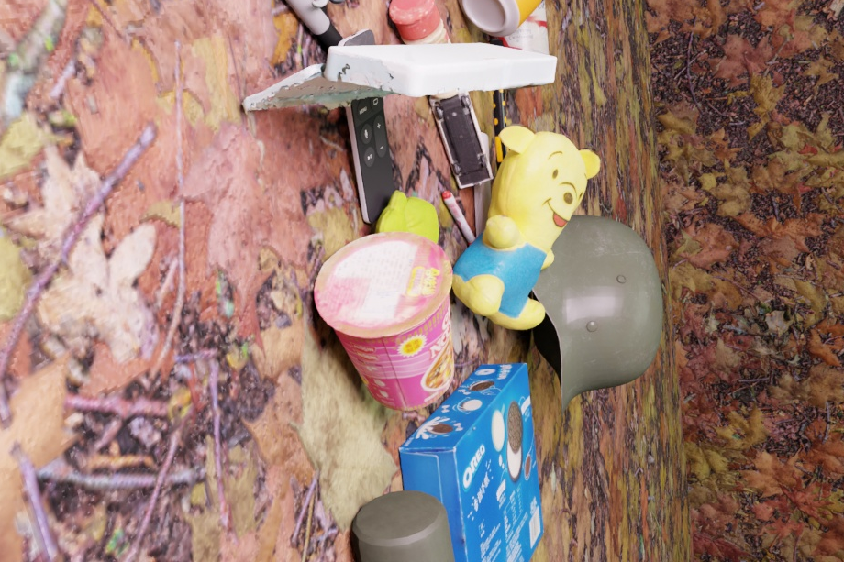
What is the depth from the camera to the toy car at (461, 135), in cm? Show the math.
Edges: (449, 96), (478, 185)
Physical span parallel to the image plane ≈ 9.4 cm
Span in pixels = √((478 - 449)² + (185 - 96)²) = 94 px
Focal length ≈ 840 px
Depth = focal length · physical span / span in pixels = 840 · 9.4 / 94 = 84.0 cm
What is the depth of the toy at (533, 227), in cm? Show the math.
Edges: (556, 132), (487, 318)
Physical span parallel to the image plane ≈ 20.2 cm
Span in pixels = √((556 - 487)² + (318 - 132)²) = 198 px
Depth = focal length · physical span / span in pixels = 840 · 20.2 / 198 = 85.7 cm
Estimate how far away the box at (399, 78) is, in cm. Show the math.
Edges: (250, 95), (555, 80)
Physical span parallel to the image plane ≈ 20.1 cm
Span in pixels = √((555 - 250)² + (95 - 80)²) = 305 px
Depth = focal length · physical span / span in pixels = 840 · 20.1 / 305 = 55.4 cm
